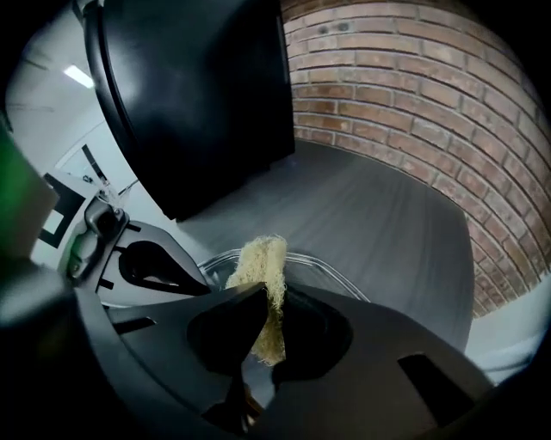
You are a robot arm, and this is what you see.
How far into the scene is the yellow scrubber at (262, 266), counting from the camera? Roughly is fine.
0.11 metres
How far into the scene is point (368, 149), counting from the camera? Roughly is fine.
0.36 metres
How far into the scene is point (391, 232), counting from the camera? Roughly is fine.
0.18 metres
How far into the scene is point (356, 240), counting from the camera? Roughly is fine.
0.18 metres
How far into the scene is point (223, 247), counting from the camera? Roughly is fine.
0.20 metres
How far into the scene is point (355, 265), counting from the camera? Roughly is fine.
0.15 metres
